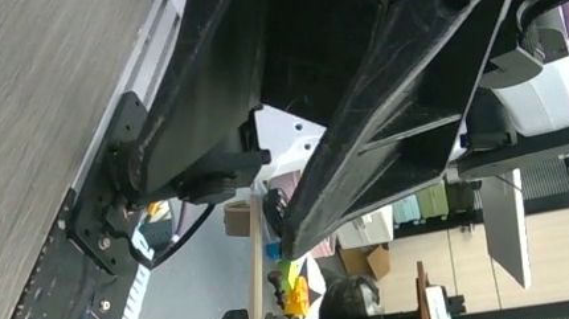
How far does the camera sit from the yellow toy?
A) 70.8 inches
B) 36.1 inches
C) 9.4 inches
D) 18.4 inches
B
